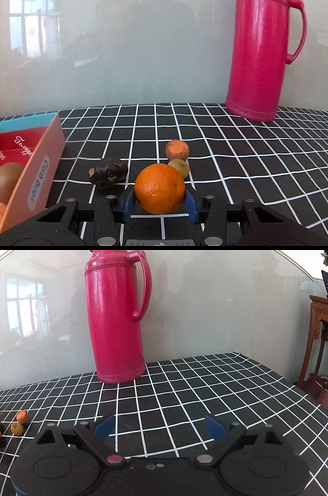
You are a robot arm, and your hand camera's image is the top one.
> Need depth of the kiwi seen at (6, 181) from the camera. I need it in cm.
14.1 cm, roughly.
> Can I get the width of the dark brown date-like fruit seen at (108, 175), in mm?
Looks like 28 mm.
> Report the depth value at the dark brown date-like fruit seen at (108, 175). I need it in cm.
18.3 cm or so.
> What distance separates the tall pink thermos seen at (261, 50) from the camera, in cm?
28.9 cm, roughly.
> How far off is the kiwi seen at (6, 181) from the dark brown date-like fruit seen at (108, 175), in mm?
Somewhere around 121 mm.
